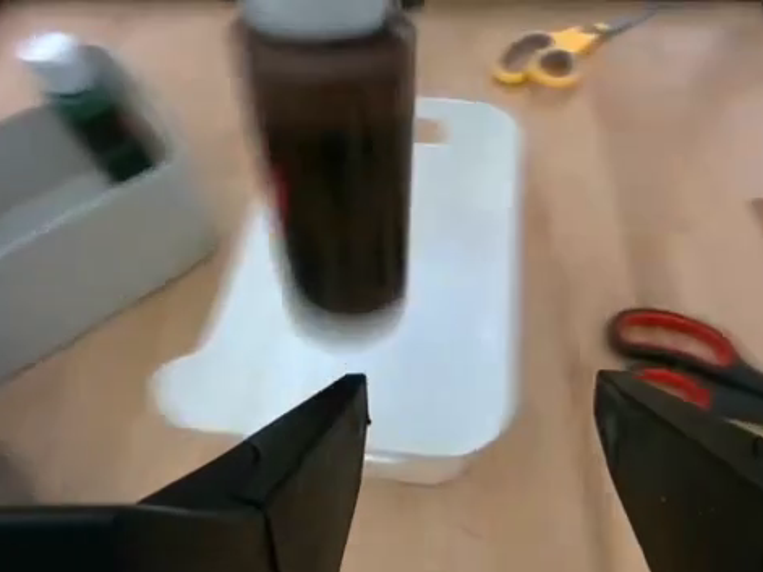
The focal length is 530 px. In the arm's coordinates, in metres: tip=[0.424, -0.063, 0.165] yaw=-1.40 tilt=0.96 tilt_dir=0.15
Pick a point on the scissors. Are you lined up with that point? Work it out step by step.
Scissors: pixel (710, 379)
Going straight down, the gripper lands at: (442, 542)
Offset right in the image ≈ 0.144 m
Offset up in the image ≈ 0.079 m
Image right, in the arm's axes = (cos(yaw), sin(yaw)) = (cos(-1.40), sin(-1.40)) = (0.170, -0.985)
Image up, in the arm's axes = (-sin(yaw), cos(yaw)) = (0.985, 0.170)
Move = offset right · image right + offset up · image up = 0.144 · (0.170, -0.985) + 0.079 · (0.985, 0.170) = (0.102, -0.128) m
Goal = tip + move = (0.424, -0.063) + (0.102, -0.128) = (0.526, -0.191) m
Length of the move = √(0.102² + (-0.128)²) = 0.164 m
Lined up (within 0.02 m)? 0.164 ≥ 0.02, so no
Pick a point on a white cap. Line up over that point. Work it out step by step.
White cap: pixel (52, 51)
Going straight down, the gripper lands at: (442, 542)
Offset right in the image ≈ -0.210 m
Offset up in the image ≈ 0.218 m
Image right, in the arm's axes = (cos(yaw), sin(yaw)) = (cos(-1.40), sin(-1.40)) = (0.170, -0.985)
Image up, in the arm's axes = (-sin(yaw), cos(yaw)) = (0.985, 0.170)
Move = offset right · image right + offset up · image up = -0.210 · (0.170, -0.985) + 0.218 · (0.985, 0.170) = (0.179, 0.244) m
Goal = tip + move = (0.424, -0.063) + (0.179, 0.244) = (0.603, 0.181) m
Length of the move = √(0.179² + 0.244²) = 0.303 m
Lined up to begin with (within 0.02 m)? 0.303 ≥ 0.02, so no
